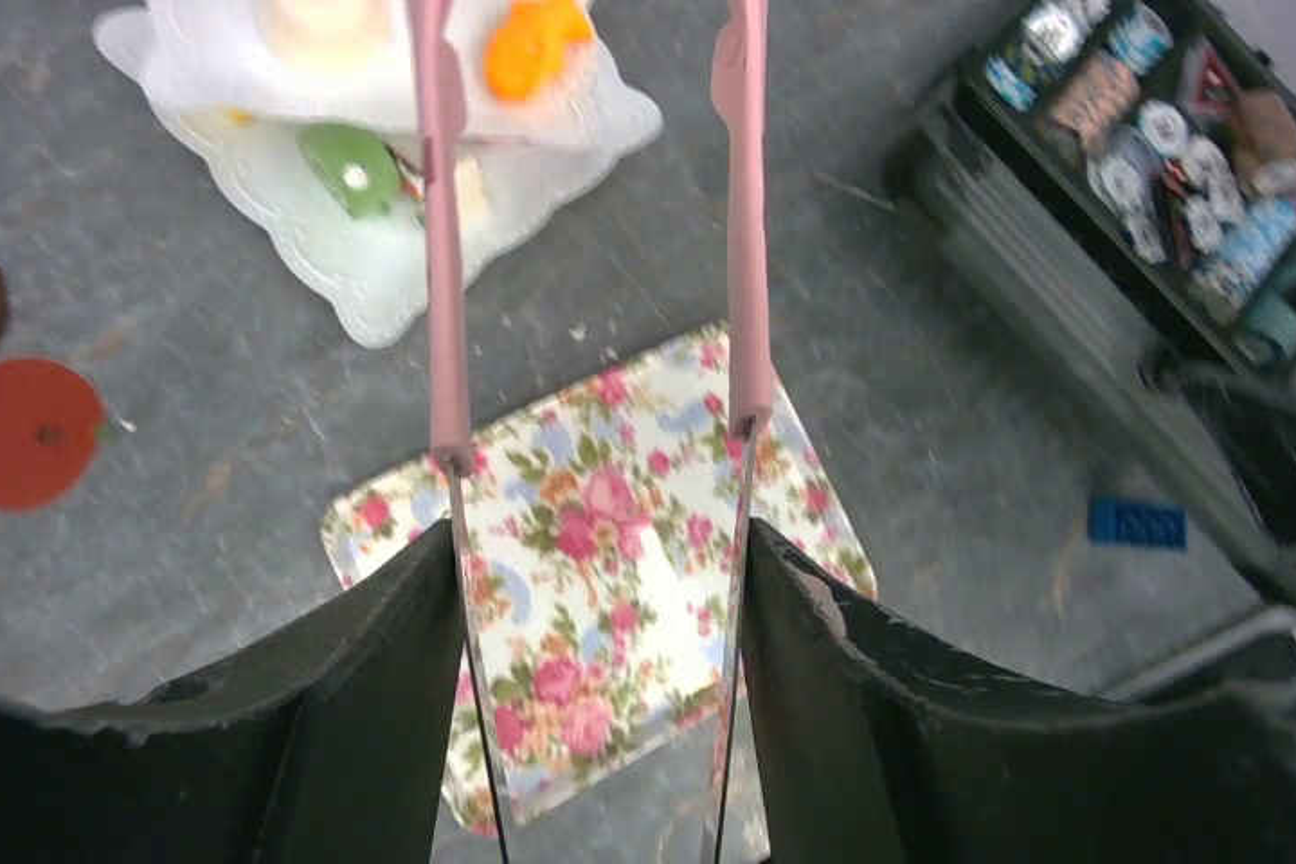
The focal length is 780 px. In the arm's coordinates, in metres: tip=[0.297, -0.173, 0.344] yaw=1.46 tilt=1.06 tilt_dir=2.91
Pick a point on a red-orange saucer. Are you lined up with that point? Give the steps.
Red-orange saucer: pixel (24, 432)
Where the gripper would land if it went straight down: (496, 553)
Offset right in the picture ≈ -0.261 m
Offset up in the picture ≈ 0.069 m
Picture right, in the arm's axes = (cos(yaw), sin(yaw)) = (cos(1.46), sin(1.46)) = (0.111, 0.994)
Picture up, in the arm's axes = (-sin(yaw), cos(yaw)) = (-0.994, 0.111)
Move = offset right × picture right + offset up × picture up = -0.261 × (0.111, 0.994) + 0.069 × (-0.994, 0.111) = (-0.098, -0.252) m
Target = tip + move = (0.297, -0.173) + (-0.098, -0.252) = (0.199, -0.425) m
Length of the move = √((-0.098)² + (-0.252)²) = 0.270 m
Lined up (within 0.02 m)? 0.270 ≥ 0.02, so no
